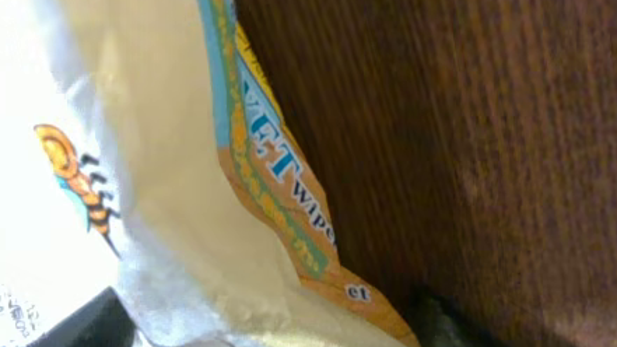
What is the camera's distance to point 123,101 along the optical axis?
60 mm

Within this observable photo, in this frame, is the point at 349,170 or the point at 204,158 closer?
the point at 204,158

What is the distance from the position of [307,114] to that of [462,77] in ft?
0.098

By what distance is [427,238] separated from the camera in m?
0.097

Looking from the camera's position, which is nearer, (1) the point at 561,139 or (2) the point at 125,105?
(2) the point at 125,105

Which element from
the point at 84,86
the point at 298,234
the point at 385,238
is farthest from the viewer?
the point at 385,238

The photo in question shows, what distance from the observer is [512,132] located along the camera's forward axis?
8.7cm

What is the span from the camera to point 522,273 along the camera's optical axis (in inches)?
3.82

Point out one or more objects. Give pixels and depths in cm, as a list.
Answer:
- packet (107,102): 5.9 cm

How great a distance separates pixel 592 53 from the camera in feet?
0.263

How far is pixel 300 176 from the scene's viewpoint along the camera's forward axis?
0.080 m

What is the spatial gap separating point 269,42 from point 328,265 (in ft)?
0.143

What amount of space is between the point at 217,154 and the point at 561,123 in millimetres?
62

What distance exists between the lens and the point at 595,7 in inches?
3.06

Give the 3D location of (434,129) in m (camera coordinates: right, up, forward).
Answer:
(0.024, 0.009, 0.089)

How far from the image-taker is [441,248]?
9.8 cm

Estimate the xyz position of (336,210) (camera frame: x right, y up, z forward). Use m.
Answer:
(0.006, -0.008, 0.099)
